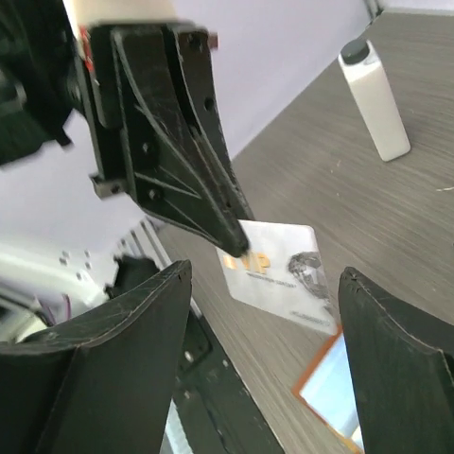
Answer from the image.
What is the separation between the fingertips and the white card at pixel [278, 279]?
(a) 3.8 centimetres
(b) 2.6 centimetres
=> (a) 3.8 centimetres
